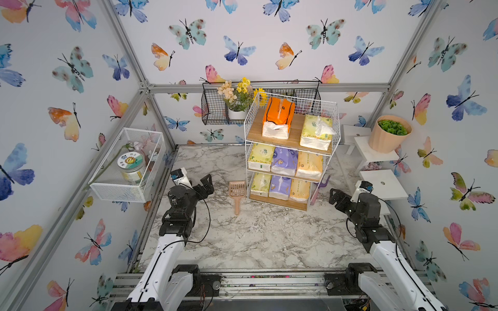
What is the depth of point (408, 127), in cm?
82.0
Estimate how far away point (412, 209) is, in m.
0.841
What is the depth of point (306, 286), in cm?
75.6
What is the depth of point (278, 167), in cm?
76.8
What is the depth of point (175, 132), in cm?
118.4
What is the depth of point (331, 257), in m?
0.821
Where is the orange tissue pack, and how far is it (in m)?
(278, 117), 0.648 m
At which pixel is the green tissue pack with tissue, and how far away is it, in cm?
(317, 131), 63.0 cm
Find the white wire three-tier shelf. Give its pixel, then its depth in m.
(291, 142), 0.676 m
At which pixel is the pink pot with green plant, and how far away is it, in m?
(388, 133), 0.790 m
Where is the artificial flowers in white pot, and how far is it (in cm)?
(238, 103), 94.2 cm
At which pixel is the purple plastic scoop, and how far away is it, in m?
(320, 184), 1.054 m
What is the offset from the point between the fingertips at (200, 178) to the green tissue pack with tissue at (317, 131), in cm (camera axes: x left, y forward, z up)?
-42.7, -17.5, 16.3
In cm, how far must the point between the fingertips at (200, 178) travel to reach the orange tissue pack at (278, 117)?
40.3
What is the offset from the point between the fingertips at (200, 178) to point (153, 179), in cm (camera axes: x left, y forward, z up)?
14.7, -9.2, 0.4
